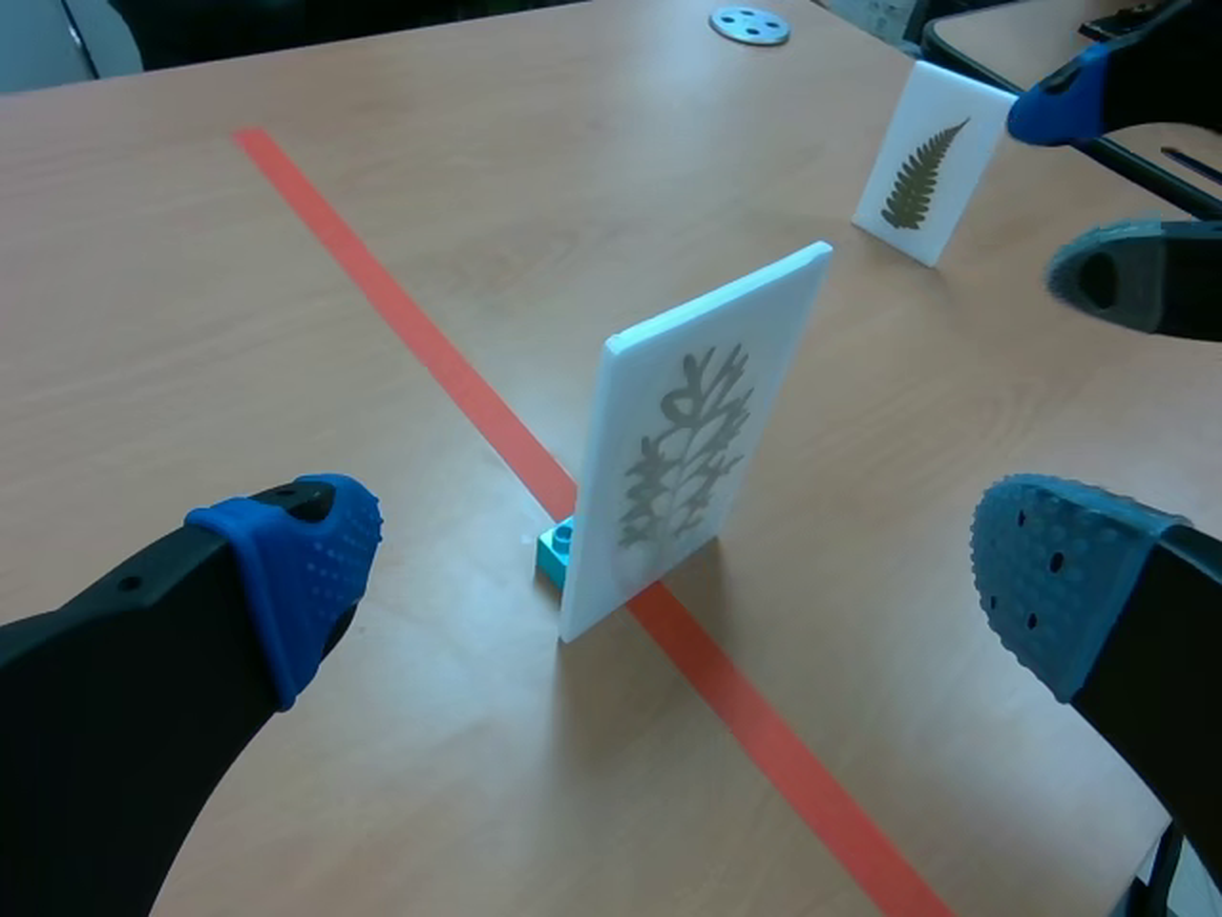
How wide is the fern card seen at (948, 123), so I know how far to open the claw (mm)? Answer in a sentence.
I'd estimate 60 millimeters.

